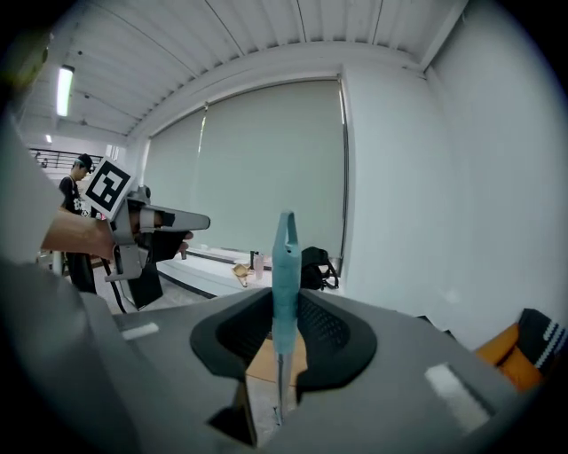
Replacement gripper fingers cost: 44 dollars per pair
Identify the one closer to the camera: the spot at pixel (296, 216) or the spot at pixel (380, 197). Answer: The spot at pixel (380, 197).
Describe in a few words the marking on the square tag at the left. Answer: Black-and-white fiducial marker pattern
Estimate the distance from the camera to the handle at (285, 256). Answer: About 0.093 m.
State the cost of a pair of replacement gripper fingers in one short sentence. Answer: A pair of replacement gripper fingers costs 44 dollars.
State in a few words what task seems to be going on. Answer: Gripping a small tool-like object
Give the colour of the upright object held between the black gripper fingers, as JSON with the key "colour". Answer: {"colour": "light blue"}
